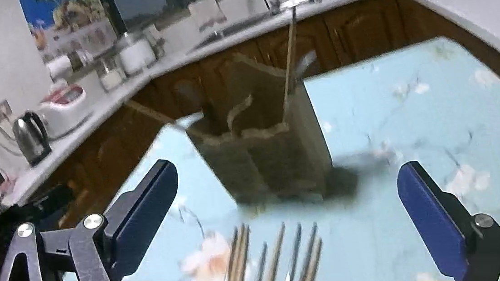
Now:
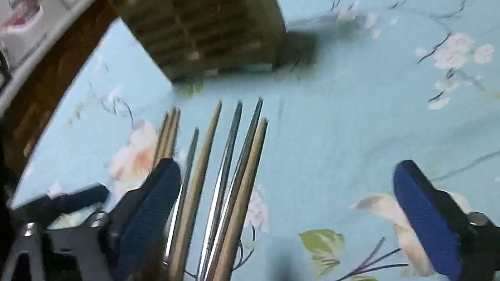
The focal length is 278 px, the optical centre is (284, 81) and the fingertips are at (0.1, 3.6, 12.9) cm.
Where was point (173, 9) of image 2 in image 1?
[247, 154]
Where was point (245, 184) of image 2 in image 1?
out of view
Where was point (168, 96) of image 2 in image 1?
[234, 213]
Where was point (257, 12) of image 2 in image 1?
[313, 159]
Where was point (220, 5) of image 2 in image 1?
[285, 153]
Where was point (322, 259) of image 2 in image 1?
out of view
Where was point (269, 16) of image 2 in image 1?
[321, 158]
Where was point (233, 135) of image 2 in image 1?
[296, 249]
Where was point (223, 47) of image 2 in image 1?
[284, 181]
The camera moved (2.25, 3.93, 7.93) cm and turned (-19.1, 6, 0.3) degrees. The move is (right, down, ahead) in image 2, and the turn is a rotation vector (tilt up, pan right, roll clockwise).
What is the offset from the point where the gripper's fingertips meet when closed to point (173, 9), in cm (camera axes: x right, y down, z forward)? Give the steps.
In image 1: (247, 154)
Lens distortion: too large to triangulate
Estimated depth ~ 21.2 cm
Right of the camera ~ -9.2 cm
Down from the camera ~ -6.0 cm
Offset = (right, down, depth) - fingertips = (-9.2, -6.0, 21.2) - (0.1, 3.6, 12.9) = (-9.3, -9.6, 8.3) cm
Between the fingers? no
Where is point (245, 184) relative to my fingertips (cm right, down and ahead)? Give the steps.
In image 1: out of view, so can't triangulate
Estimated depth ~ 16.8 cm
Right of the camera ~ -2.5 cm
Down from the camera ~ 6.5 cm
Offset = (right, down, depth) - fingertips = (-2.5, 6.5, 16.8) - (0.1, 3.6, 12.9) = (-2.6, 2.9, 3.9) cm
Between the fingers? no
